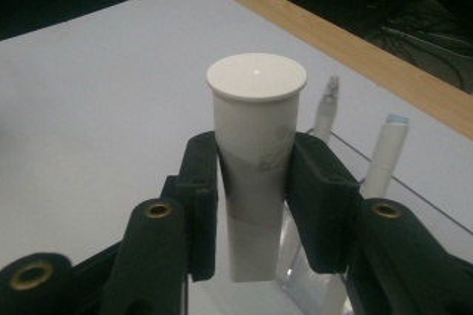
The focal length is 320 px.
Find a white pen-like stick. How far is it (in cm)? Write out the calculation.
Location: (394, 131)
Edge pixels: (373, 153), (396, 161)
Span in pixels = √((396 − 373)² + (161 − 153)²) = 24 px
True span ≈ 1.2 cm
Distance = focal length × true span / span in pixels = 320 × 1.2 / 24 = 16.0 cm
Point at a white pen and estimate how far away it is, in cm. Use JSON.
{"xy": [326, 108], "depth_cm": 18.9}
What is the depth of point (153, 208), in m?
0.069
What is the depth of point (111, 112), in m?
0.364
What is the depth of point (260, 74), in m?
0.076
